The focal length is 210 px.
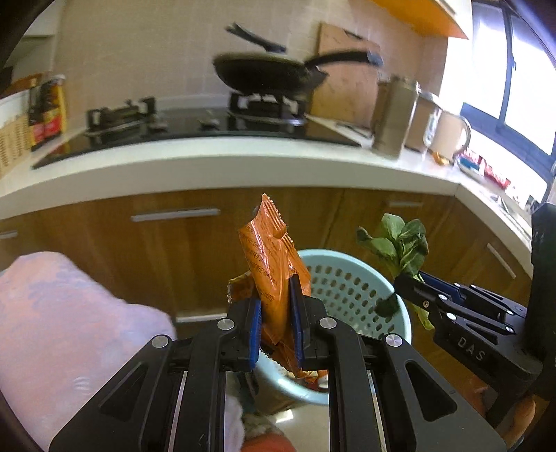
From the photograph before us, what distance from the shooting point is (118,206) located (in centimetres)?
26.0

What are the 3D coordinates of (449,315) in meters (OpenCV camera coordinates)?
(0.102, 0.051, 0.089)

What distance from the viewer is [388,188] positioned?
1.266 feet

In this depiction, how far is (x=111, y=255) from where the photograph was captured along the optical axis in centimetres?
30.9

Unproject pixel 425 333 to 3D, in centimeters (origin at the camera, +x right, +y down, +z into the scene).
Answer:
(52.7, 37.2, 56.6)

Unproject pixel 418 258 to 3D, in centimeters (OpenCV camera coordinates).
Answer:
(11.9, 2.4, 15.1)

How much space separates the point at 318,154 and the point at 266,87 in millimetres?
248

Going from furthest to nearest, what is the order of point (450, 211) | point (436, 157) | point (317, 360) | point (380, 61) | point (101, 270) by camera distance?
point (436, 157)
point (450, 211)
point (101, 270)
point (380, 61)
point (317, 360)

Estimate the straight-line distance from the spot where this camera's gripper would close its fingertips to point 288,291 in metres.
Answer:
0.021

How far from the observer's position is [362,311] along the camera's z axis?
1.266 feet

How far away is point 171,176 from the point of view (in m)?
0.253

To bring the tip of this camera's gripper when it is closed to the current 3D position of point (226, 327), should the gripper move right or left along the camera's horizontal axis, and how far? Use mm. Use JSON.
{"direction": "left", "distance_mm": 20}

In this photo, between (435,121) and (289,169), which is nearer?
(289,169)

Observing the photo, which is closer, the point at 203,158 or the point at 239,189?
the point at 203,158

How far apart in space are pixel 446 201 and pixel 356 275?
43.6 cm

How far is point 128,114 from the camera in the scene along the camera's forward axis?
1.249ft

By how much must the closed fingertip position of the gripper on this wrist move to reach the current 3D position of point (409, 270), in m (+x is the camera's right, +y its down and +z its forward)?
(0.109, -0.001, 0.020)

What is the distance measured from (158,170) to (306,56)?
0.779 metres

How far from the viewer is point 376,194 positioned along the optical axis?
1.350ft

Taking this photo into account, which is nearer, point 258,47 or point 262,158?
point 262,158

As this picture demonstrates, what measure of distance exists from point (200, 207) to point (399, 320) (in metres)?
0.372

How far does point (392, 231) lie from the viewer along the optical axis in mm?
170

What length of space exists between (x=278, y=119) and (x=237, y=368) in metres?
0.508

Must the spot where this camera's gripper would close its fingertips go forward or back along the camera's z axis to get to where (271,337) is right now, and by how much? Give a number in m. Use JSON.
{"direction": "back", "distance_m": 0.029}

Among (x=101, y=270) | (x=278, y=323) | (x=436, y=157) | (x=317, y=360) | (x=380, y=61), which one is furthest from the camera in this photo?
(x=436, y=157)

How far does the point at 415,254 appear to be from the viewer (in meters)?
0.151

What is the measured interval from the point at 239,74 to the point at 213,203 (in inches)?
12.59
